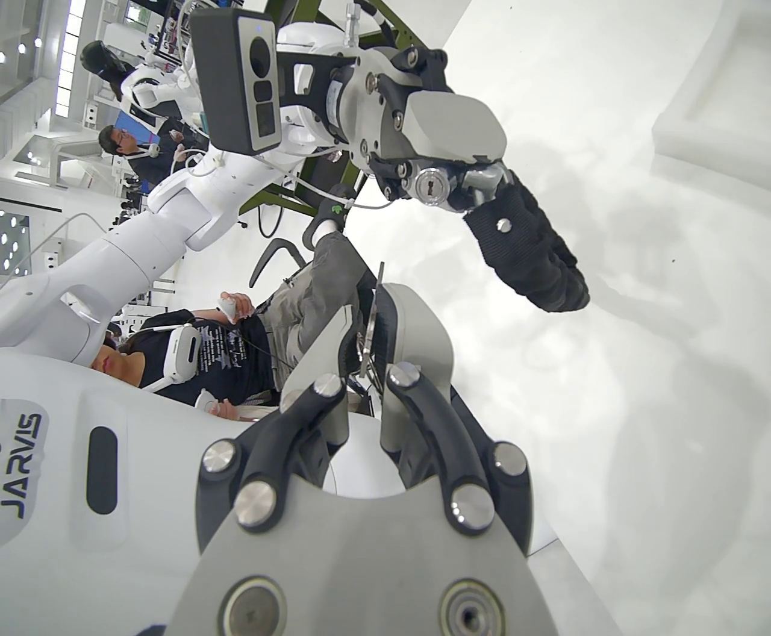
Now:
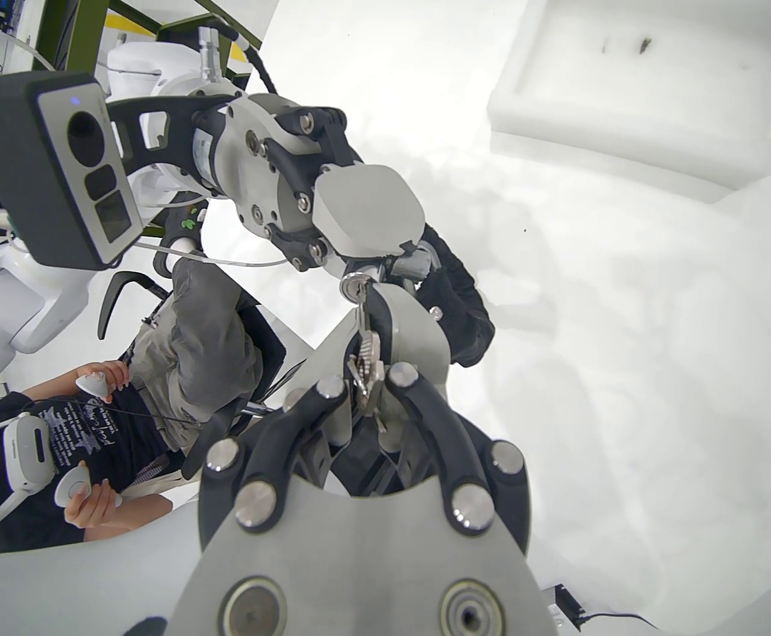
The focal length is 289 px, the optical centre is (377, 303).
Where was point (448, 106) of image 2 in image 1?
[609, 124]
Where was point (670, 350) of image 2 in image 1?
out of view
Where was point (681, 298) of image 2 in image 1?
out of view
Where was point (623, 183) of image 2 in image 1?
out of view
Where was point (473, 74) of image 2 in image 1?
[644, 94]
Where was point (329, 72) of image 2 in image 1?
[492, 85]
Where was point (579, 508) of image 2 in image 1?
[652, 580]
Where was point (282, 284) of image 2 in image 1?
[403, 271]
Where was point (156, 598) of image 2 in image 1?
hidden
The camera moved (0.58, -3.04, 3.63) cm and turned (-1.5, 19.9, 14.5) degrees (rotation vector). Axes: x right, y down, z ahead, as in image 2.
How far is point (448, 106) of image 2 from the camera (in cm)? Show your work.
In image 1: (609, 124)
Lens distortion: too large to triangulate
Estimated depth ≈ 35.7 cm
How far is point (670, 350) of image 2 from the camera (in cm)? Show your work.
In image 1: out of view, so can't triangulate
Estimated depth ≈ 27.2 cm
